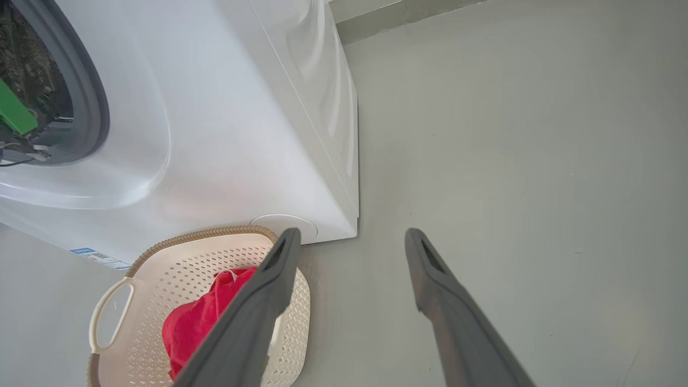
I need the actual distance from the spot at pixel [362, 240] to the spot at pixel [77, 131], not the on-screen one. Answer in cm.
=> 41.2
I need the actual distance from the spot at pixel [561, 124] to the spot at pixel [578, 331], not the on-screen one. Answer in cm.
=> 35.5
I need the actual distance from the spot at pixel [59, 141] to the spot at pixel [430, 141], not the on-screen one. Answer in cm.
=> 58.6
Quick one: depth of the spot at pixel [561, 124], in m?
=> 0.469
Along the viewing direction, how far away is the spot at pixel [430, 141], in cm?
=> 55.0
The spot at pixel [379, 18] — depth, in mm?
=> 868
